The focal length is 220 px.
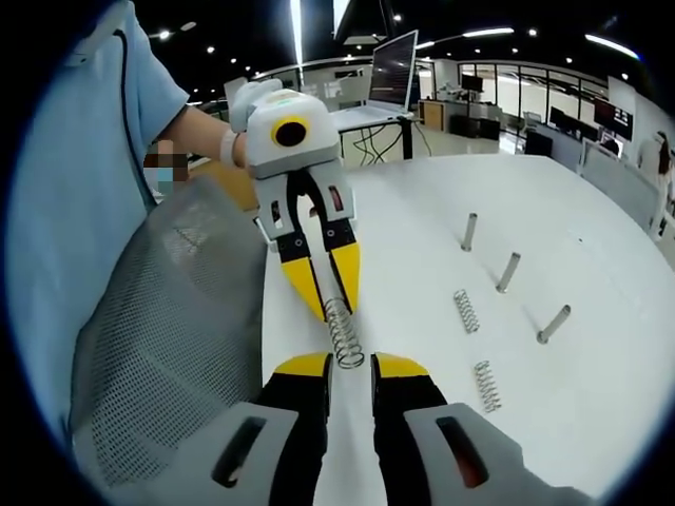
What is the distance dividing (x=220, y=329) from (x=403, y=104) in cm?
58.5

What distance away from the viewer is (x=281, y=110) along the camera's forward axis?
12.4cm

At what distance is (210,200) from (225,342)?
0.698ft

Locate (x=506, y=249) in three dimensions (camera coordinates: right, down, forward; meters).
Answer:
(0.248, -0.014, 0.282)

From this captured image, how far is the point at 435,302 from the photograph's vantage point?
9.45 inches

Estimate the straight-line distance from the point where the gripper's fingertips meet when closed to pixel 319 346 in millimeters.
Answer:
105

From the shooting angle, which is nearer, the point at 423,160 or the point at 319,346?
the point at 319,346

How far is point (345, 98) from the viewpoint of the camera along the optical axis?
15.286 ft

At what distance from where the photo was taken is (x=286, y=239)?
0.524ft

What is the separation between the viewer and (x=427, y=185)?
468mm

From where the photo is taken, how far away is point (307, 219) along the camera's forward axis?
0.41 meters

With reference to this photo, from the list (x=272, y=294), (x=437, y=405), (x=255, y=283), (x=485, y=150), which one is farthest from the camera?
(x=485, y=150)

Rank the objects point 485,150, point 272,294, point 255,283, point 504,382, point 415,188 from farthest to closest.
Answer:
point 485,150, point 415,188, point 255,283, point 272,294, point 504,382

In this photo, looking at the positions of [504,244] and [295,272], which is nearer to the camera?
[295,272]

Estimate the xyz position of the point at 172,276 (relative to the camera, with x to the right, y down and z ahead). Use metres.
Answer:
(-0.191, 0.020, 0.191)

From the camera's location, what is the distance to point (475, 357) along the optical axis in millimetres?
180

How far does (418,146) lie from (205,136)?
3.70 m

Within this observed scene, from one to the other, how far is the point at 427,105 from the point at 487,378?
5316 mm

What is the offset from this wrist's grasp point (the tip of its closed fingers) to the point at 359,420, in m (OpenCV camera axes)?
(0.007, 0.079, 0.032)

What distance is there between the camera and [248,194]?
6.601 feet

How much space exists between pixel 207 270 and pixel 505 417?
0.37m

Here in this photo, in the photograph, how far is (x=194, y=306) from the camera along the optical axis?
20.2 centimetres

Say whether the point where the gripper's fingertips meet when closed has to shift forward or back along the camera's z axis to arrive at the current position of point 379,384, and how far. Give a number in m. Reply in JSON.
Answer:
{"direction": "back", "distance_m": 0.047}

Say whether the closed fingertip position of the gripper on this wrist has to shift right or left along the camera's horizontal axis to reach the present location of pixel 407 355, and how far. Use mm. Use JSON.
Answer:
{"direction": "right", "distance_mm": 56}

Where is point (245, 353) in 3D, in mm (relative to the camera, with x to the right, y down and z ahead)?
(-119, 112, 227)

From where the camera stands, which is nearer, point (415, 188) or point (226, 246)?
point (226, 246)

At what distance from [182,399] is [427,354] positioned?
235 millimetres
